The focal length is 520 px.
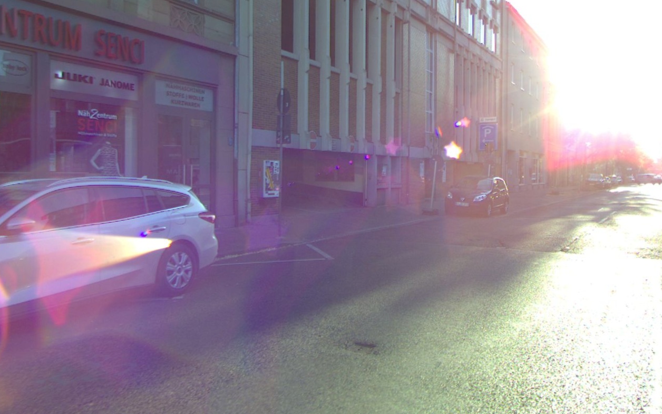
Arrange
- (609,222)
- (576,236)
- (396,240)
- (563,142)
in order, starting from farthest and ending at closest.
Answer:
(563,142)
(609,222)
(576,236)
(396,240)

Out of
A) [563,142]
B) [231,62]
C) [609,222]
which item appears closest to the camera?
[231,62]

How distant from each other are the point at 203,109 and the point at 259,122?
2239 millimetres

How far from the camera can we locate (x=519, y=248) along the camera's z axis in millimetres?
10444

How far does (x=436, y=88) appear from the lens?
1049 inches

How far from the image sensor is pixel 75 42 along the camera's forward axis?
9652 millimetres

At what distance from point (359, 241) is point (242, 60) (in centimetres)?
592

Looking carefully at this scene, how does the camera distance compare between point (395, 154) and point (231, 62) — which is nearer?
point (231, 62)

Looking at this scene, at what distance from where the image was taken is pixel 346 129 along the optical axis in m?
18.7

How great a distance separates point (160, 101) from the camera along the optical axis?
458 inches

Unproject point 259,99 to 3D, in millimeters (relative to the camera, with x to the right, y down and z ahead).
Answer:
(-2033, -2928, 14620)

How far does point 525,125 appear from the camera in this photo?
1708 inches

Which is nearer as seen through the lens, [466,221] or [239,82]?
[239,82]

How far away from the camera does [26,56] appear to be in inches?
358

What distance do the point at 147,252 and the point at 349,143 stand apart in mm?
13211

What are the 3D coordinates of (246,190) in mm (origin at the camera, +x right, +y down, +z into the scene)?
(-2316, -449, 14289)

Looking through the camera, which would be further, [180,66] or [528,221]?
[528,221]

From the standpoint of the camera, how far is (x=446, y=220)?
17.0 m

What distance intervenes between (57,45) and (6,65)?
0.98 meters

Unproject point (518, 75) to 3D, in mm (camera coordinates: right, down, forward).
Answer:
(14517, -9781, 40853)

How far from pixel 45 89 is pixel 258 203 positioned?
6.68 meters

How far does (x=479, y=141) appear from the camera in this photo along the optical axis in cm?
3345

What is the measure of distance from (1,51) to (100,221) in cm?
535
